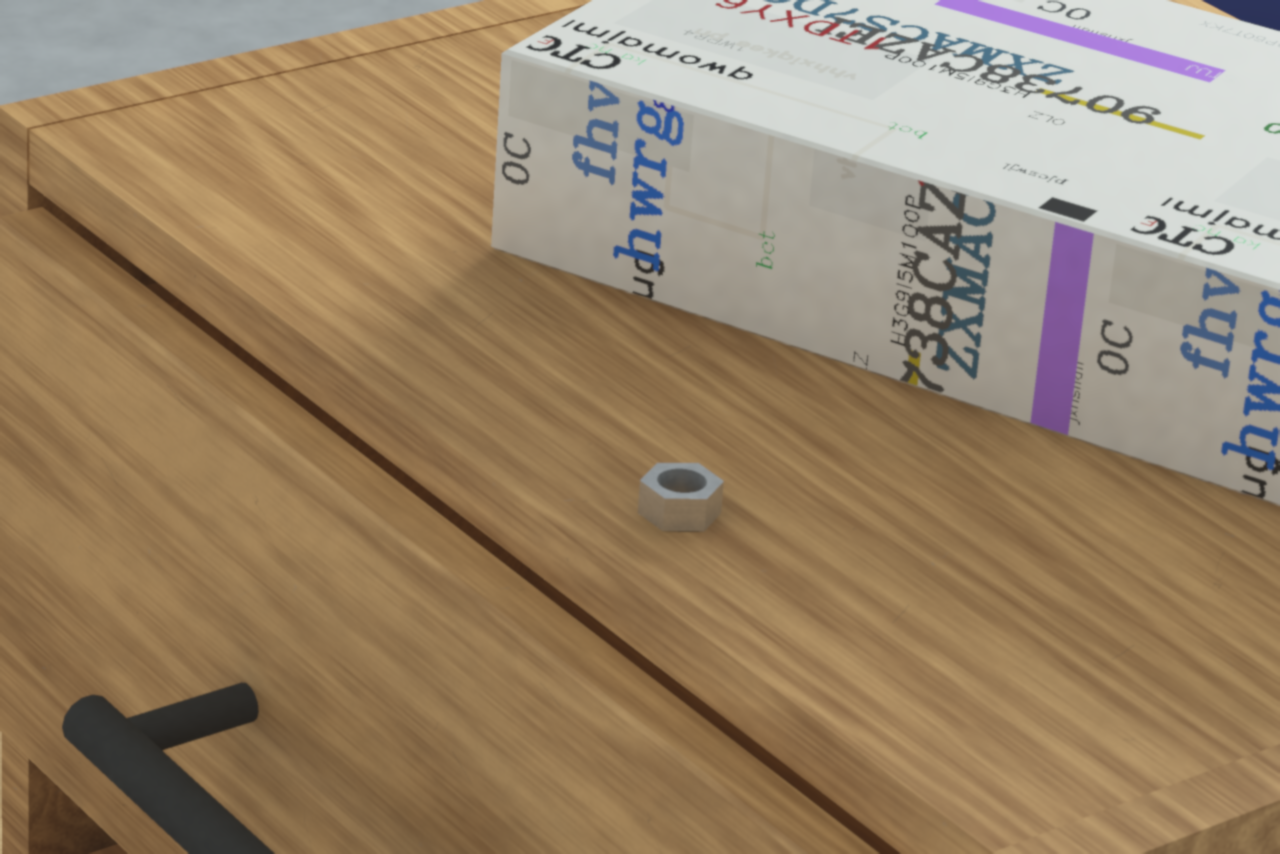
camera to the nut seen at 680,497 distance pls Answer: Estimated at 750 mm.
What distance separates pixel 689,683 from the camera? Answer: Pixel 689,683 sits about 729 mm away.
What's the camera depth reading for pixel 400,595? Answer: The camera is 778 mm from pixel 400,595.
